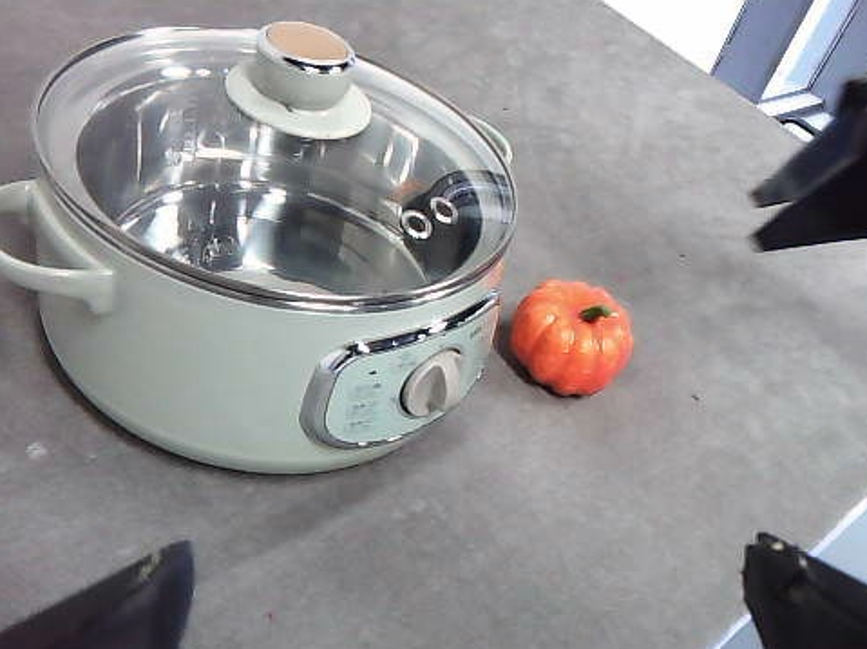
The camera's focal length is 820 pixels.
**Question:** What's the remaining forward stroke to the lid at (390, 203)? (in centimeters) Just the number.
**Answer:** 41.8

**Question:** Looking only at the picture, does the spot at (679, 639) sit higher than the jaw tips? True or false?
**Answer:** false

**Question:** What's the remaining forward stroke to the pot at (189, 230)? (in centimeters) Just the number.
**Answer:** 36.2

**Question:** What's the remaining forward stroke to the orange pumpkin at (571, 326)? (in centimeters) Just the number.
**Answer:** 40.5

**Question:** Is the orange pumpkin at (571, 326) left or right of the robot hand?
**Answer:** right

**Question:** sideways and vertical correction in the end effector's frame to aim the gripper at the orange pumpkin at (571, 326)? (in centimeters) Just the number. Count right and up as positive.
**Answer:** 6.5, -7.2

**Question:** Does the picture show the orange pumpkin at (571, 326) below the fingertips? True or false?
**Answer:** false

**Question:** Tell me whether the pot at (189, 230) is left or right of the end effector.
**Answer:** left

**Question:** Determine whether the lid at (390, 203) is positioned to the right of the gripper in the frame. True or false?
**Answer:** false

